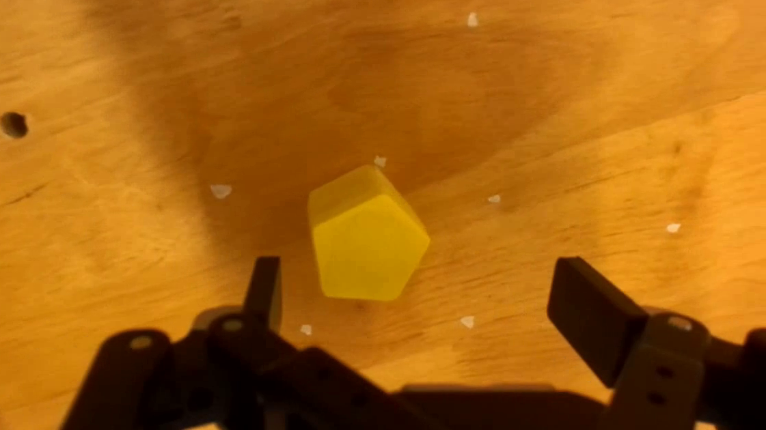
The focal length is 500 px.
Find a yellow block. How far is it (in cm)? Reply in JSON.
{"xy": [370, 251], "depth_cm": 17.2}
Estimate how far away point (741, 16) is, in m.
0.182
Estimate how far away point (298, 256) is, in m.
0.205
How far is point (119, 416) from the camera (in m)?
0.085
